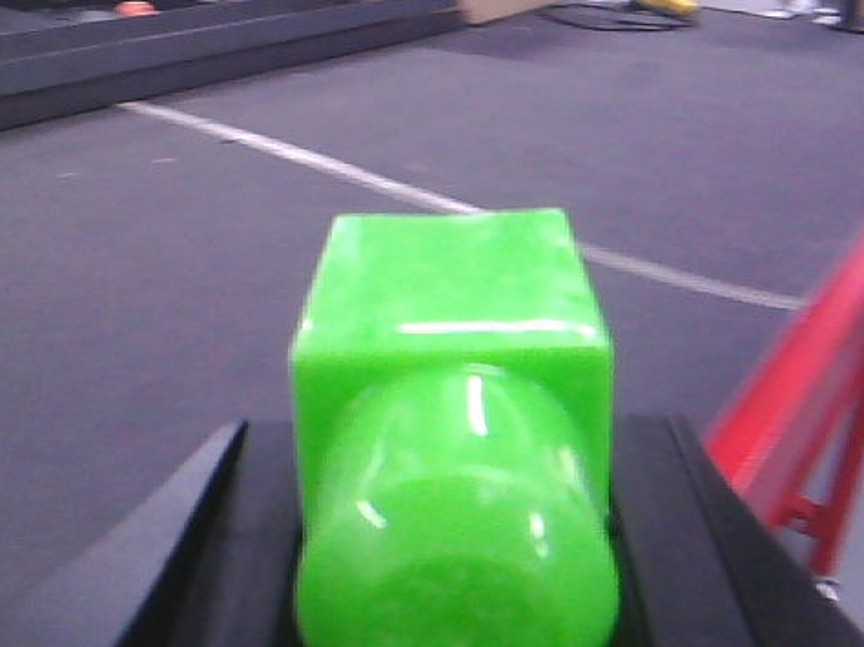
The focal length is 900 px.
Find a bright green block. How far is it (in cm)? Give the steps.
Position in the image: (451, 352)
Opposite edges: (300, 459), (608, 452)
Size in the image = √((608 - 300)² + (459 - 452)²) = 308 px
Real size ≈ 3.3 cm
Distance from the camera = focal length × real size / size in the image = 900 × 3.3 / 308 = 9.6 cm
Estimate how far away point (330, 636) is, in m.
0.083
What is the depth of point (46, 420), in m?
0.562
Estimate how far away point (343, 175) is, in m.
0.994
